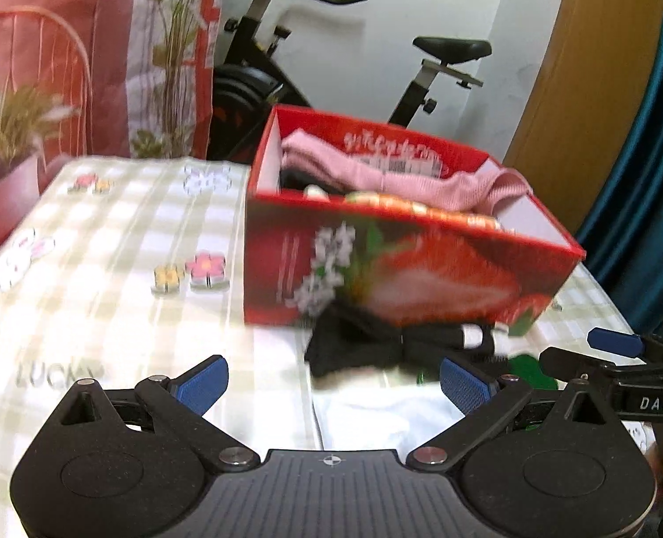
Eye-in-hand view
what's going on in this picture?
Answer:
a gripper with blue pads is over a table with a checkered cloth, facing an open red box with fabric items inside and a few more lying in front of it.
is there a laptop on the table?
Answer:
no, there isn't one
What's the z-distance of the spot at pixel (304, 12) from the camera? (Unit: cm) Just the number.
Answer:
99.7
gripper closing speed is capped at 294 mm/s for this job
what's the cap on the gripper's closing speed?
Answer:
294 mm/s
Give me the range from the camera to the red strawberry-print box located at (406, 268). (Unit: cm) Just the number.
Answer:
24.2
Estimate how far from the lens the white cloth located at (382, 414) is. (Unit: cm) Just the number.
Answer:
23.7
